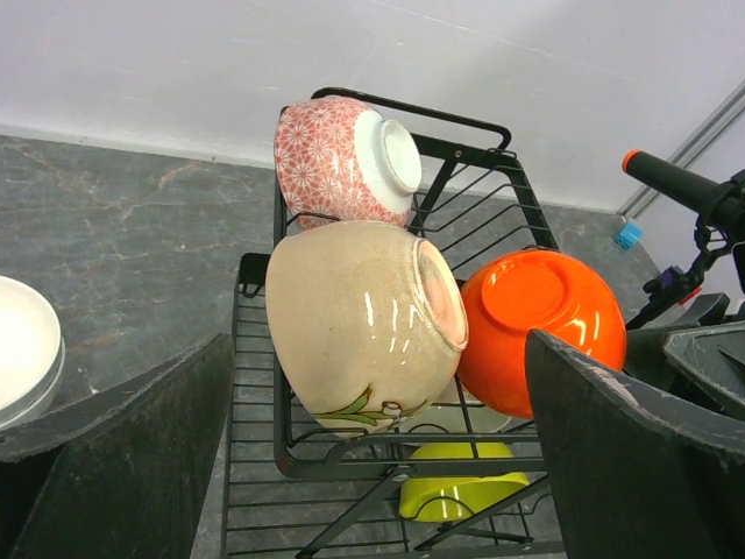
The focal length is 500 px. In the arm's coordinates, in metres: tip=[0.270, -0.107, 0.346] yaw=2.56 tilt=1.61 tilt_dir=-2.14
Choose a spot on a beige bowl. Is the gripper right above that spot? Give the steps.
Beige bowl: pixel (363, 297)
Where the gripper would land: (301, 465)
Gap right in the picture ≈ 0.009 m
Gap up in the picture ≈ 0.056 m
Picture right, in the arm's axes = (cos(yaw), sin(yaw)) = (cos(2.56), sin(2.56)) = (-0.836, 0.549)
Picture up, in the arm's axes = (-sin(yaw), cos(yaw)) = (-0.549, -0.836)
Move = gap right × picture right + gap up × picture up = 0.009 × (-0.836, 0.549) + 0.056 × (-0.549, -0.836) = (-0.038, -0.042) m
Goal = tip + move = (0.270, -0.107) + (-0.038, -0.042) = (0.232, -0.149) m
Distance to move = √((-0.038)² + (-0.042)²) = 0.057 m
Lined up (within 0.02 m)? 0.057 ≥ 0.02, so no
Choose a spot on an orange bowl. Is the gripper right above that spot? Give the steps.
Orange bowl: pixel (534, 291)
Where the gripper would land: (301, 465)
Gap right in the picture ≈ 0.120 m
Gap up in the picture ≈ 0.107 m
Picture right, in the arm's axes = (cos(yaw), sin(yaw)) = (cos(2.56), sin(2.56)) = (-0.836, 0.549)
Picture up, in the arm's axes = (-sin(yaw), cos(yaw)) = (-0.549, -0.836)
Move = gap right × picture right + gap up × picture up = 0.120 × (-0.836, 0.549) + 0.107 × (-0.549, -0.836) = (-0.159, -0.024) m
Goal = tip + move = (0.270, -0.107) + (-0.159, -0.024) = (0.111, -0.131) m
Distance to move = √((-0.159)² + (-0.024)²) = 0.161 m
Lined up (within 0.02 m)? 0.161 ≥ 0.02, so no
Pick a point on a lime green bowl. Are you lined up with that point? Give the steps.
Lime green bowl: pixel (439, 500)
Where the gripper would land: (301, 465)
Gap right in the picture ≈ 0.167 m
Gap up in the picture ≈ 0.068 m, after correcting for the viewing angle (in raw pixels, the point is below the landing spot)
Picture right, in the arm's axes = (cos(yaw), sin(yaw)) = (cos(2.56), sin(2.56)) = (-0.836, 0.549)
Picture up, in the arm's axes = (-sin(yaw), cos(yaw)) = (-0.549, -0.836)
Move = gap right × picture right + gap up × picture up = 0.167 × (-0.836, 0.549) + 0.068 × (-0.549, -0.836) = (-0.177, 0.035) m
Goal = tip + move = (0.270, -0.107) + (-0.177, 0.035) = (0.093, -0.072) m
Distance to move = √((-0.177)² + 0.035²) = 0.180 m
Lined up (within 0.02 m)? 0.180 ≥ 0.02, so no
